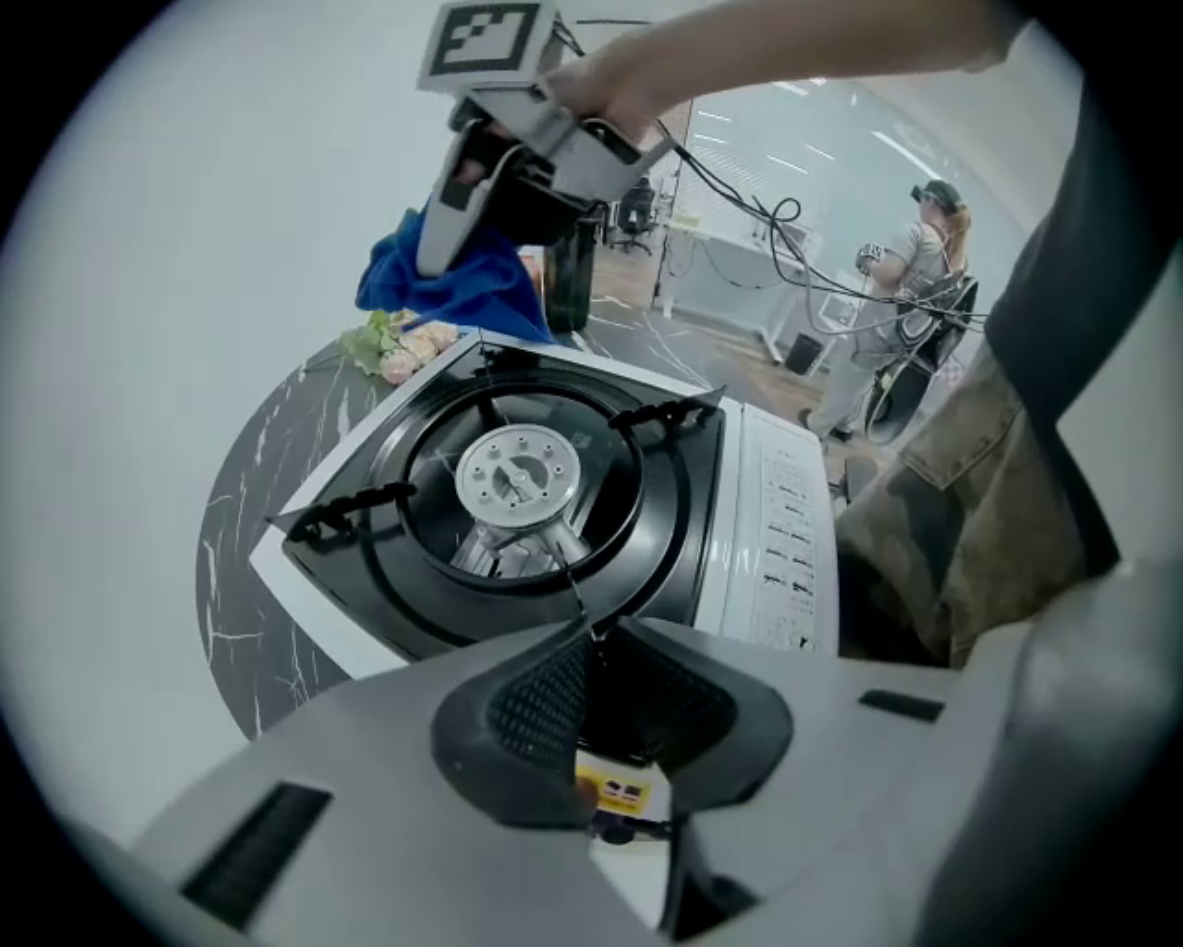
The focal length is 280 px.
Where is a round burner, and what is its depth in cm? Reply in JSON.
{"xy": [518, 483], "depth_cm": 15.0}
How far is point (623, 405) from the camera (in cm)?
18.0
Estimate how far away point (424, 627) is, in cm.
9.8
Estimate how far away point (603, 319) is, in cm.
45.6
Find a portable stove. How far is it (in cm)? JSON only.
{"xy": [769, 507], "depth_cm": 14.6}
